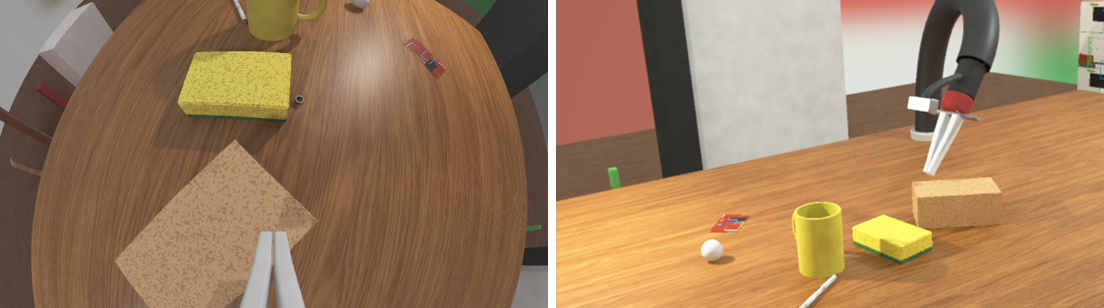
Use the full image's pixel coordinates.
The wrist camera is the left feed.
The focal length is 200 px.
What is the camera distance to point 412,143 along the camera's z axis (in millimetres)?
210

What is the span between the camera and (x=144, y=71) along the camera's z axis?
0.781ft

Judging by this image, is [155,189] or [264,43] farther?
[264,43]

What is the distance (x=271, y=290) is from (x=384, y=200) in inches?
5.82

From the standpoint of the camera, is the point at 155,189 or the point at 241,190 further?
the point at 155,189

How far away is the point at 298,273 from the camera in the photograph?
0.557 ft

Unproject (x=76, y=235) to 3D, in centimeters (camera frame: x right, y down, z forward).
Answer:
(-27.0, 11.2, 16.6)

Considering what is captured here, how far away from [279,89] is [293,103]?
3.6 cm

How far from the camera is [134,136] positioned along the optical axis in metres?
0.208

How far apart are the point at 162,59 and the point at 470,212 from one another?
1.640 feet

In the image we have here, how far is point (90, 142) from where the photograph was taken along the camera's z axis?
0.205 meters

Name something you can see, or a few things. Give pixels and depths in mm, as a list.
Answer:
- nut (298,98): 221 mm
- card (424,56): 259 mm
- pencil (240,11): 265 mm
- box (212,234): 124 mm
- mug (278,18): 214 mm
- sponge (237,86): 191 mm

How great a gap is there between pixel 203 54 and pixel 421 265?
35.5 centimetres

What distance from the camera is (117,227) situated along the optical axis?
17.6 cm

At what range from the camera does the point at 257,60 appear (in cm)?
20.1

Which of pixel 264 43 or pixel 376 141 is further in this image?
pixel 264 43

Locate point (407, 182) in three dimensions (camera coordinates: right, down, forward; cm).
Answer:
(15.4, 3.3, 19.6)

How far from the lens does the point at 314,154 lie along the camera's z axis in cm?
20.4
